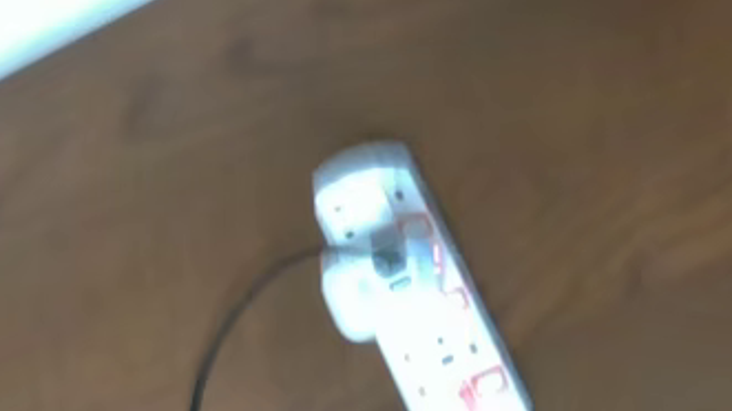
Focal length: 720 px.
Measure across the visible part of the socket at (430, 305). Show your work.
Actual size ≈ 8.4 cm
Endpoints: (356, 342), (473, 285)
Size in pixels = √((473 − 356)² + (342 − 285)²) = 130 px
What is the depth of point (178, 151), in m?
0.527
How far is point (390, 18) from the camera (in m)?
0.512
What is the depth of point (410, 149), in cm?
49.4
